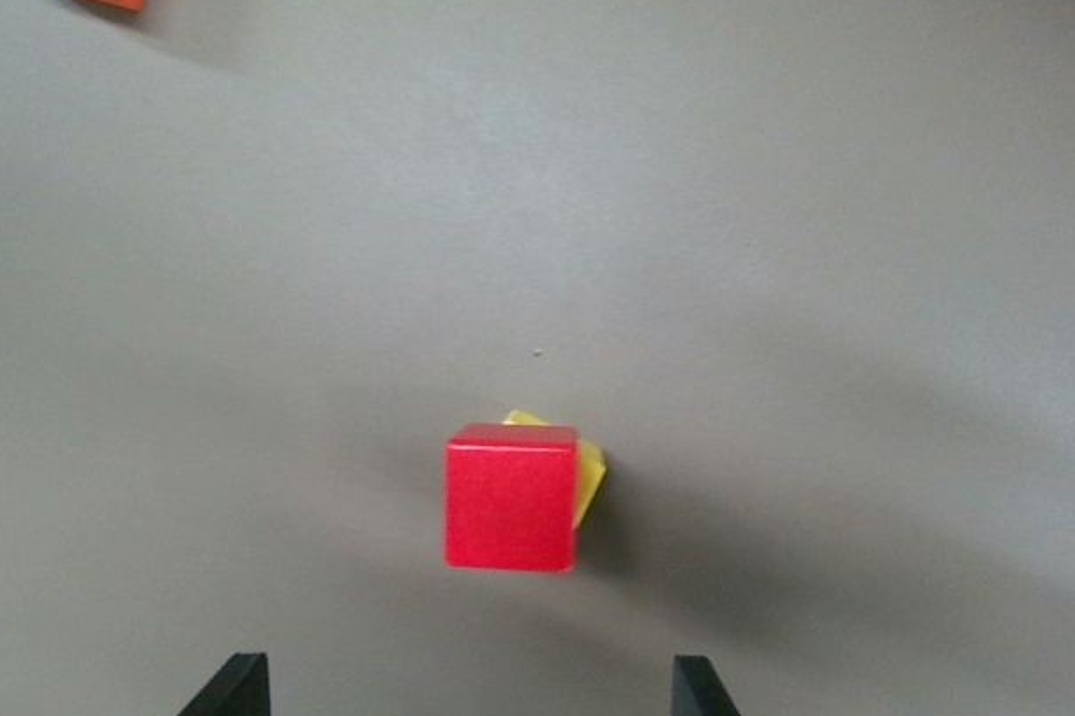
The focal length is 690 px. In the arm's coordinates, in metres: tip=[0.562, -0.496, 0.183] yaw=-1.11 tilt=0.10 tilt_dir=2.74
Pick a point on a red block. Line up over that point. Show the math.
Red block: at (511, 496)
Going straight down, the gripper lands at: (506, 543)
Gap right in the image ~ 0.002 m
Gap up in the image ~ 0.017 m
Image right, in the arm's axes = (cos(yaw), sin(yaw)) = (cos(-1.11), sin(-1.11)) = (0.445, -0.896)
Image up, in the arm's axes = (-sin(yaw), cos(yaw)) = (0.896, 0.445)
Move = gap right * image right + gap up * image up = 0.002 * (0.445, -0.896) + 0.017 * (0.896, 0.445) = (0.016, 0.006) m
New position = tip + move = (0.562, -0.496) + (0.016, 0.006) = (0.578, -0.490) m
Length of the move = sqrt(0.016**2 + 0.006**2) = 0.017 m
Lined up before moving (within 0.02 m)? 0.017 < 0.02, so yes
